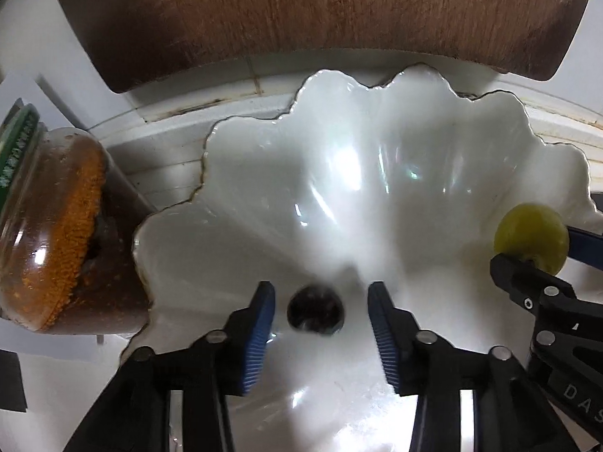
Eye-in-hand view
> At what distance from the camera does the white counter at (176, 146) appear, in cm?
About 17.9cm
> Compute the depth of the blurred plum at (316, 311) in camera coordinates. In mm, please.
About 130mm
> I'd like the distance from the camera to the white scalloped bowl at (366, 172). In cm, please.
About 15.1cm
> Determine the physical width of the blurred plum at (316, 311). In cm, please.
About 3.1cm
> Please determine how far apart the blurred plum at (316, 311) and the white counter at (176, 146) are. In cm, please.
About 16.3cm
